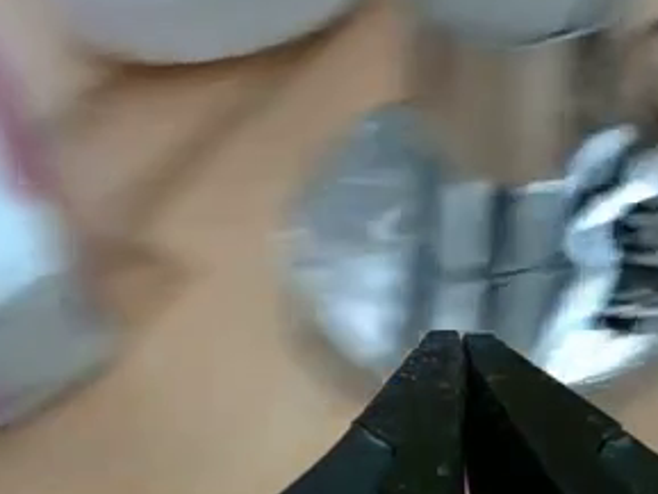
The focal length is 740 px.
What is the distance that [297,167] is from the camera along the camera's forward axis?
217 mm

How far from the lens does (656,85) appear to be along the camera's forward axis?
226 mm

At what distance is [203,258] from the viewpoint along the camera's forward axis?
198 mm

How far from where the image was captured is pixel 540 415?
0.248ft

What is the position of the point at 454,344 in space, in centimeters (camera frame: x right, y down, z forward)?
(1.7, 1.3, 10.0)

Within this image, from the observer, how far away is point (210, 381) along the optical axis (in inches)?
6.79

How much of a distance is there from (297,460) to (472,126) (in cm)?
7.9

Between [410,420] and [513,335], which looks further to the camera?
[513,335]

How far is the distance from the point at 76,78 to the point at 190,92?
0.140 ft

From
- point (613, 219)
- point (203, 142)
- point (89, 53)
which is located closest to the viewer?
point (613, 219)

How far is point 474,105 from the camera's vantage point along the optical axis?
0.431 feet

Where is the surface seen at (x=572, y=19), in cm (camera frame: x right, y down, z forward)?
(4.0, -3.8, 11.8)

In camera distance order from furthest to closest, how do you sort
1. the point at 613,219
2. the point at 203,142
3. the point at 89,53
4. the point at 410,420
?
the point at 89,53 > the point at 203,142 > the point at 613,219 > the point at 410,420

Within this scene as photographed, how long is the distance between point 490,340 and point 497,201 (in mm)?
52

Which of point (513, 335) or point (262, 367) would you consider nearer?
point (513, 335)

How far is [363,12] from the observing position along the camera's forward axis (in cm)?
26.7

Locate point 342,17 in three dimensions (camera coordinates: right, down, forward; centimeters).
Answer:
(0.5, -8.3, 26.5)

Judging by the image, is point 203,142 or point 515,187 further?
point 203,142

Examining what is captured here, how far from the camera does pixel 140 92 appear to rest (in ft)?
0.812

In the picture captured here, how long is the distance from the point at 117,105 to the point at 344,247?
0.112m

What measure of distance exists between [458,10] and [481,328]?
0.220ft

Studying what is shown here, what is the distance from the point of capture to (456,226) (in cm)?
15.6

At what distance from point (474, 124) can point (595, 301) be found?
52 mm
